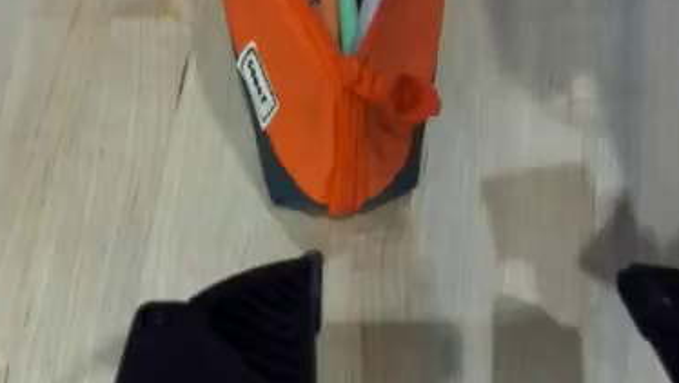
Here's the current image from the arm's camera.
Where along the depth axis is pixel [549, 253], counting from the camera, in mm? It's 344 mm away.
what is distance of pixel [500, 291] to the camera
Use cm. 33.6 cm or so.
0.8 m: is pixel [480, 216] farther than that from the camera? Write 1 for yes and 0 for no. 0
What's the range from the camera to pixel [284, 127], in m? That's 0.308 m.
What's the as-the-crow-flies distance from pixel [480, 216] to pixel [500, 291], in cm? I get 4.0 cm.
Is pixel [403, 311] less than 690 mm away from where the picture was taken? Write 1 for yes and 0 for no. 1
